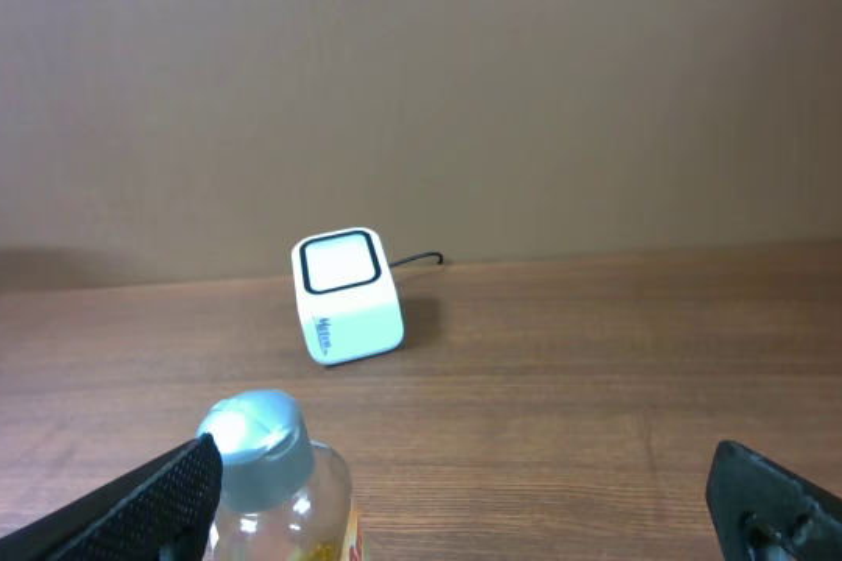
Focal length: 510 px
Prompt: in the cam frame, jaws up or down toward the bottle
Answer in a sentence.
Response: Go down to aim at the bottle.

Prompt: L/R offset to the bottle from the tips (cm)? Tell me briefly.
Response: Roughly 5.5 centimeters left for the bottle.

Prompt: Along the approach vector, what's the offset from the TCP to the bottle (cm)? Tell me briefly.
Response: The bottle: 3.9 centimeters.

